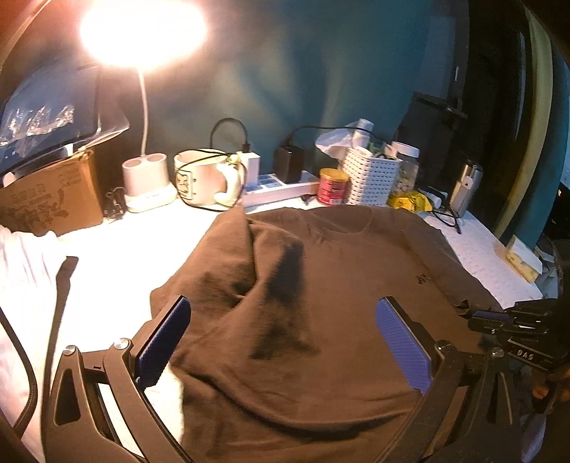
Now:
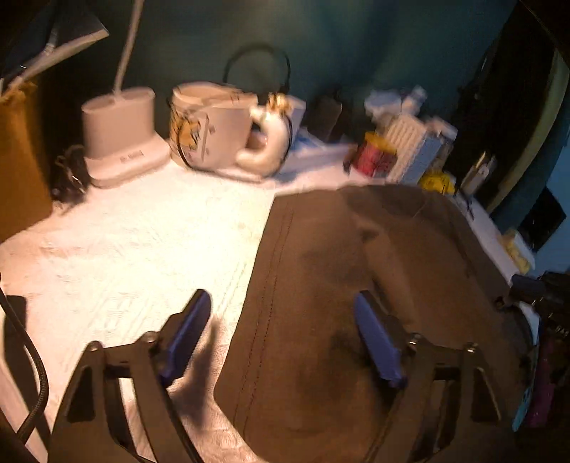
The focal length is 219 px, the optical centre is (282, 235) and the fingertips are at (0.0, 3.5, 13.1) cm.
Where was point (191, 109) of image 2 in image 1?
[182, 167]
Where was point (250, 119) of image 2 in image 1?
[218, 171]
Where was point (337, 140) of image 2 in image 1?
[297, 177]
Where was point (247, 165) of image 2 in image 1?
[221, 202]
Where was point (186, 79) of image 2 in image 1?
[185, 145]
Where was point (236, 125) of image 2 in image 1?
[209, 176]
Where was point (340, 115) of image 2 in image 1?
[291, 159]
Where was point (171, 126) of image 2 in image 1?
[176, 177]
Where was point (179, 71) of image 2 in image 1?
[180, 140]
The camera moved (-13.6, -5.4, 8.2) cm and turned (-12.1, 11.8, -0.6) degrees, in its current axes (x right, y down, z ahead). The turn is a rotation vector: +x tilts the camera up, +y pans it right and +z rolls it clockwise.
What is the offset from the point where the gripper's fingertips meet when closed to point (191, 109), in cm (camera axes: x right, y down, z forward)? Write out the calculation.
Match in image 1: (182, 167)
Lens distortion: too large to triangulate
Depth by eye ≈ 16.9 cm
Right of the camera ≈ -8.6 cm
Down from the camera ≈ -11.9 cm
Offset = (right, down, depth) - fingertips = (-8.6, -11.9, 16.9) - (0.0, 3.5, 13.1) = (-8.6, -15.4, 3.8) cm
If I closed now, would that point be between the fingertips? no
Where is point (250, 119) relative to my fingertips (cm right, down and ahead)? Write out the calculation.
Match in image 1: (218, 171)
Lens distortion: large, but it has little effect on this depth
Without the rotation = (218, 171) rotated by (12.1, -11.8, 0.6) degrees = (157, 106)
Shift in x = 157 - 250 = -93 px
Pixels from centre = 157 - 282 = -125 px
Depth = (focal length × move right - pixels from centre × move ahead) / shift = (219 × (-13.6) - (-125) × 8.2) / (-93) = (-2978.4 - (-1025)) / (-93) = -1953.4 / (-93) = 21.0 cm
Right of the camera ≈ -3.4 cm
Down from the camera ≈ -12.5 cm
Offset = (right, down, depth) - fingertips = (-3.4, -12.5, 21.0) - (0.0, 3.5, 13.1) = (-3.4, -16.0, 7.9) cm
If I closed now, would that point be between the fingertips? no
